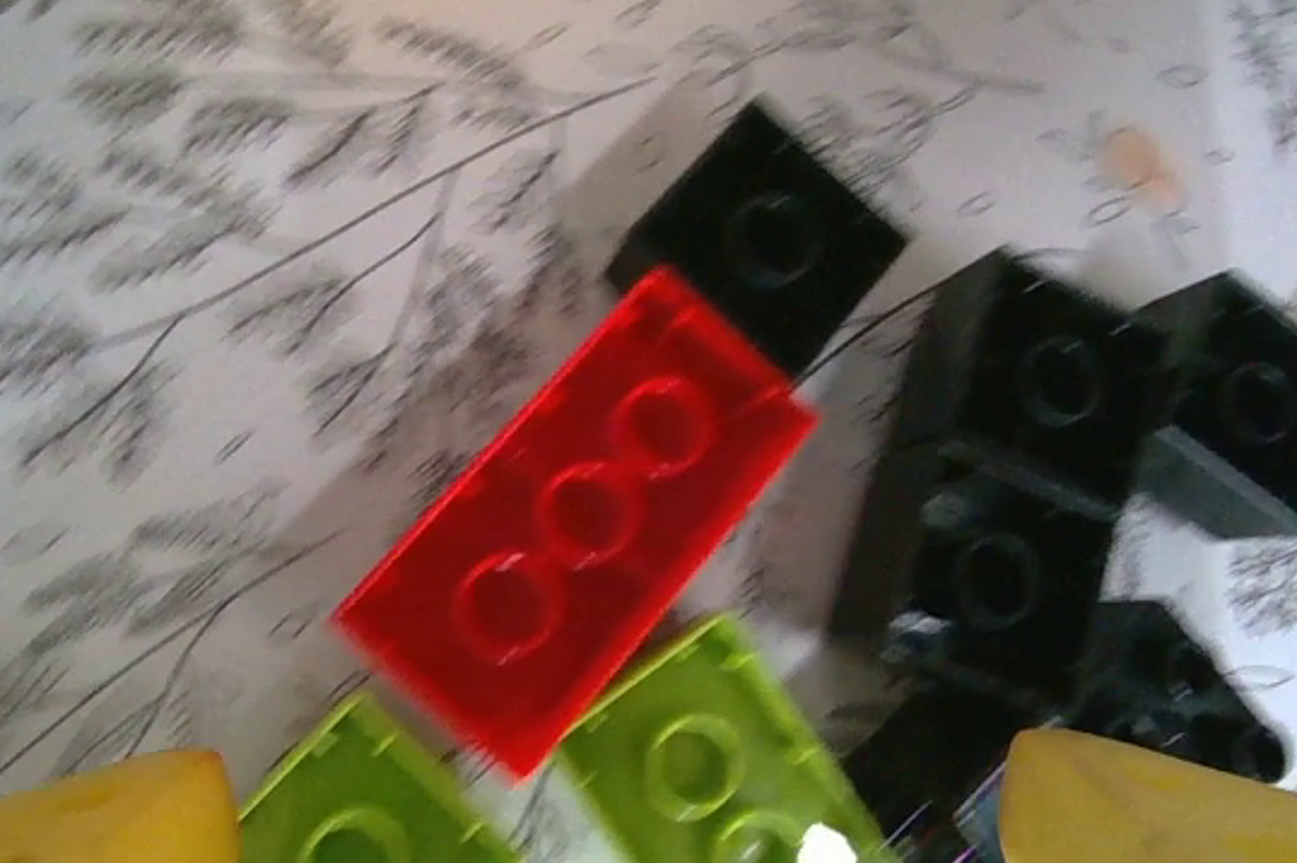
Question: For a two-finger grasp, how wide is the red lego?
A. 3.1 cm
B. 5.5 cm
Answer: A. 3.1 cm

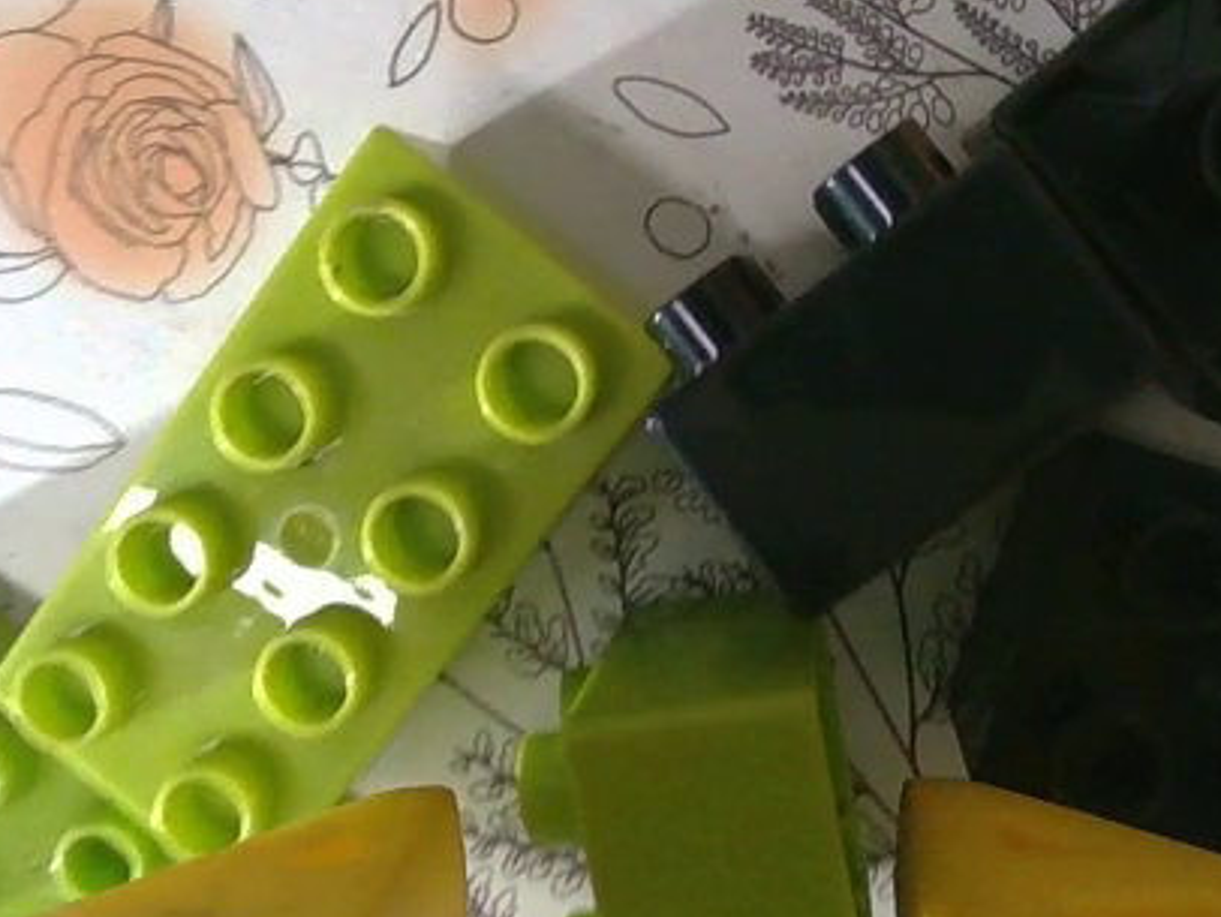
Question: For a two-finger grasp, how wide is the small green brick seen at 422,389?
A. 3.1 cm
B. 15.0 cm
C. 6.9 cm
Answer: A. 3.1 cm

